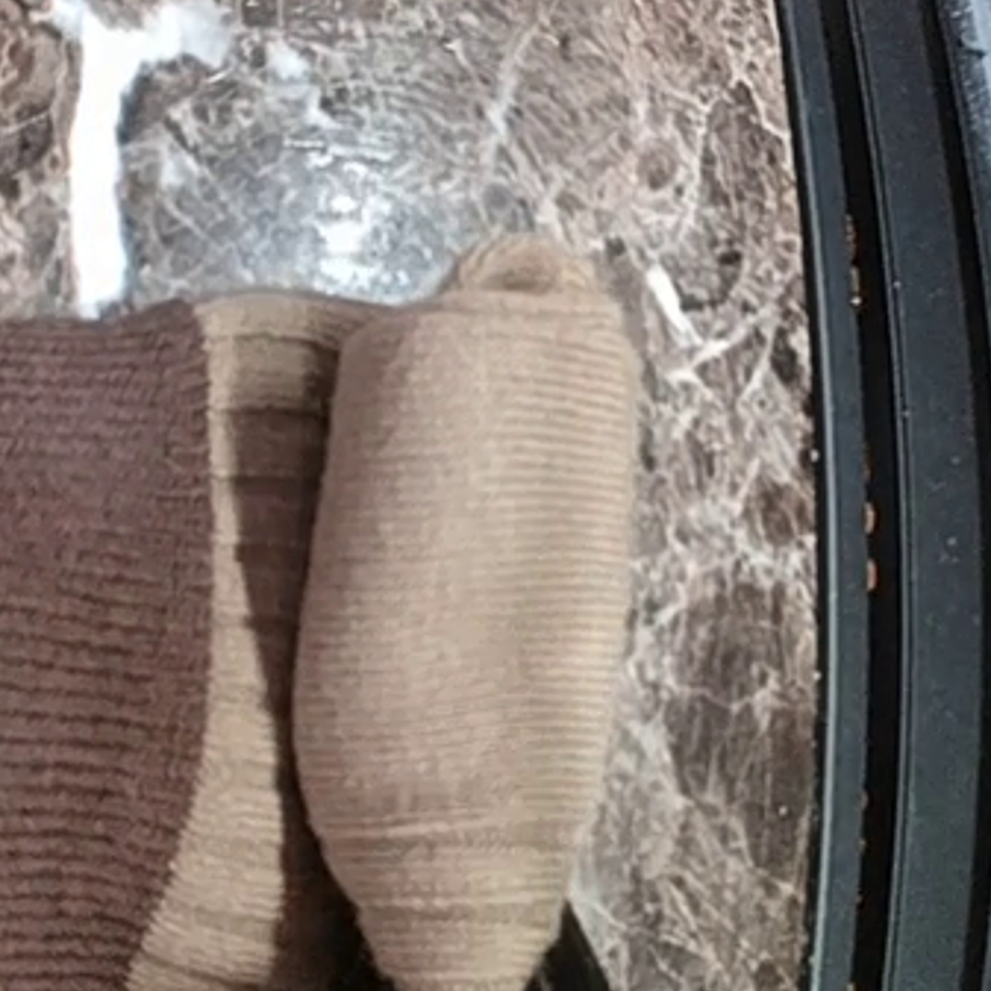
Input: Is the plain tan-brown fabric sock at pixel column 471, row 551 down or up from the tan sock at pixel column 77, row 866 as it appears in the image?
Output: Up
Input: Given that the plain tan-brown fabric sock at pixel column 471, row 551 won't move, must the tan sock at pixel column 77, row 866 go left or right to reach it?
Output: Right
